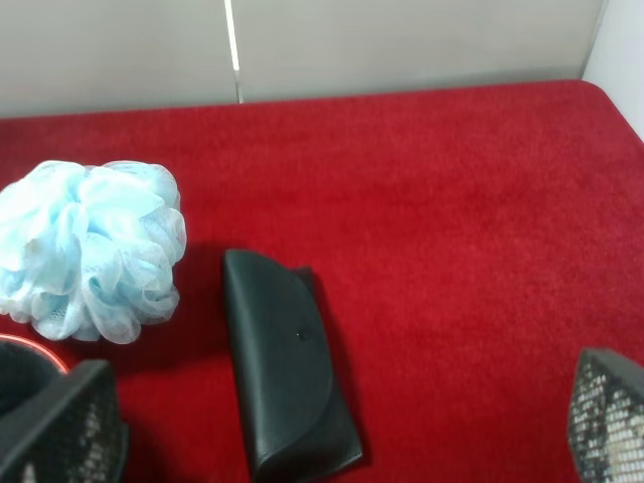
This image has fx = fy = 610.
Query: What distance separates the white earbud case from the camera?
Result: no white earbud case in view
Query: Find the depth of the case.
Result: approx. 39.5 centimeters
